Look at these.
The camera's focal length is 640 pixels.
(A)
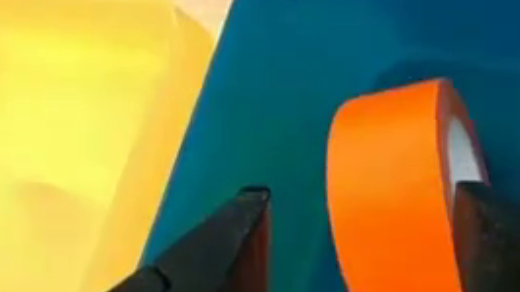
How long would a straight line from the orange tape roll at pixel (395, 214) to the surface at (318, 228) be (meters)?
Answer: 0.069
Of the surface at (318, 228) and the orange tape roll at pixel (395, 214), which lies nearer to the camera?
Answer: orange tape roll at pixel (395, 214)
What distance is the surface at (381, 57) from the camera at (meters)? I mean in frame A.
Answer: 0.190
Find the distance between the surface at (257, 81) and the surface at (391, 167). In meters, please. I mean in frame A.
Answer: 0.049
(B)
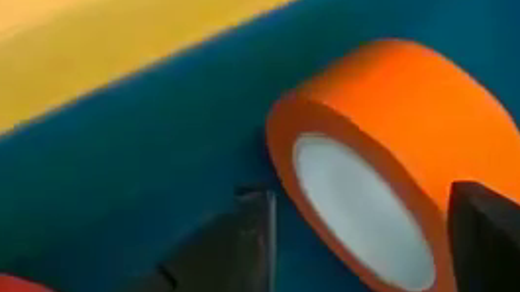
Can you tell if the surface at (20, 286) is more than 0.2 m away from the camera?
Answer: no
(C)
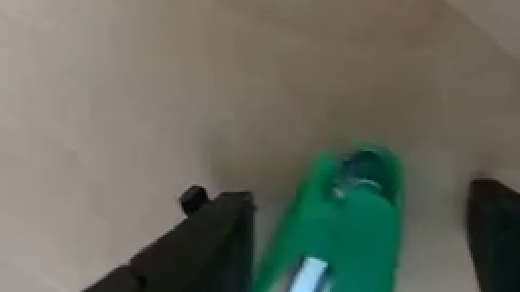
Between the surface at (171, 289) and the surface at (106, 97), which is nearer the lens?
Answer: surface at (171, 289)
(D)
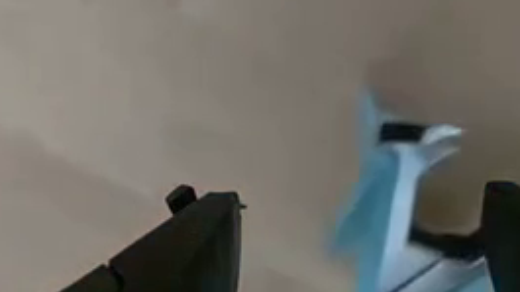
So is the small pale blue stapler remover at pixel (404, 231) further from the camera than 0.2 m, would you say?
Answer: no
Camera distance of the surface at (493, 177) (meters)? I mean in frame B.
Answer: 0.124
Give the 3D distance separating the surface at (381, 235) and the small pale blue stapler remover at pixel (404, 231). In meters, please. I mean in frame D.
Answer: 0.005
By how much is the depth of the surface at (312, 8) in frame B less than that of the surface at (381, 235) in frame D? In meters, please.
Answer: 0.021
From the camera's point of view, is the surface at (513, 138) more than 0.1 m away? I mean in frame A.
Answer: yes
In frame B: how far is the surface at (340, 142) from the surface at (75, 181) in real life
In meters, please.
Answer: 0.054
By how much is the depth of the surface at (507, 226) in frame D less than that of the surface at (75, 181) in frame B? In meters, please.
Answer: 0.036
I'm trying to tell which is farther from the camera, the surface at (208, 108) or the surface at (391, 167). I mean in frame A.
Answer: surface at (208, 108)
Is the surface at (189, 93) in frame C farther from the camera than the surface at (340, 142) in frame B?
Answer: no
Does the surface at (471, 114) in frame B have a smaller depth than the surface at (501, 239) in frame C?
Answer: no
